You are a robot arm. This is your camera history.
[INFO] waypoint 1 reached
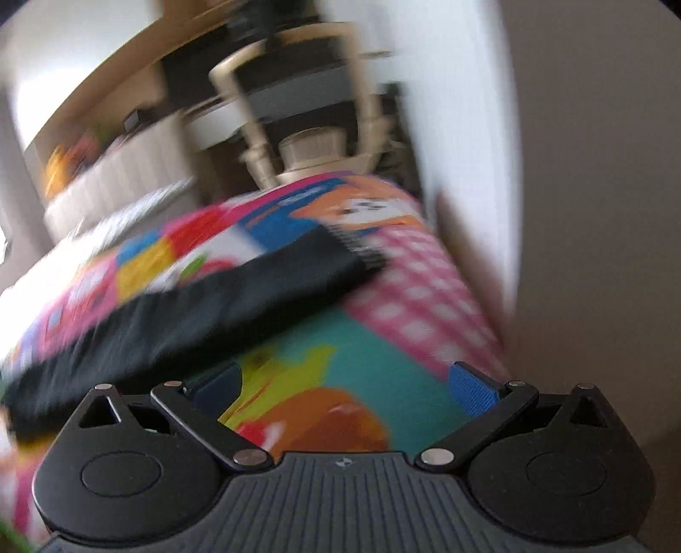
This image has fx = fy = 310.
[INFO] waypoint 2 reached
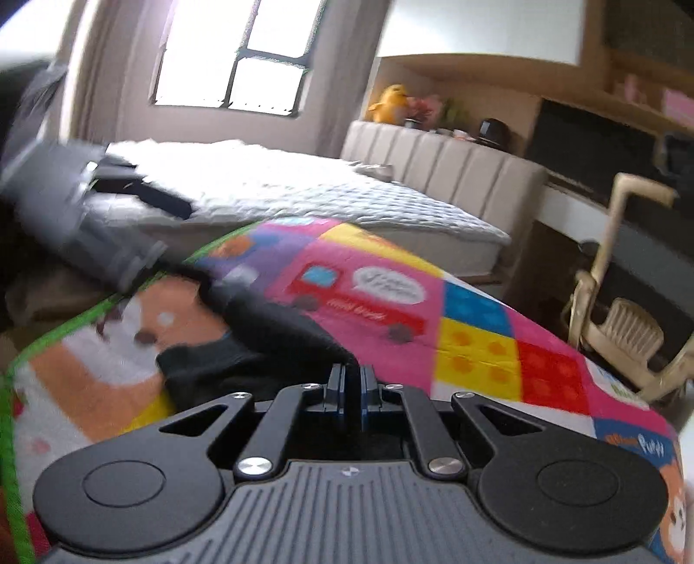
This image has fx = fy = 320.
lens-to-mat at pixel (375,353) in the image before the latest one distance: 7.5 inches.
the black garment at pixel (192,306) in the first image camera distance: 10.4 inches.
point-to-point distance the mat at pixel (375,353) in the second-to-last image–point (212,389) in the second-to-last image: 4.4 inches.
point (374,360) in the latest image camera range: 11.1 inches.
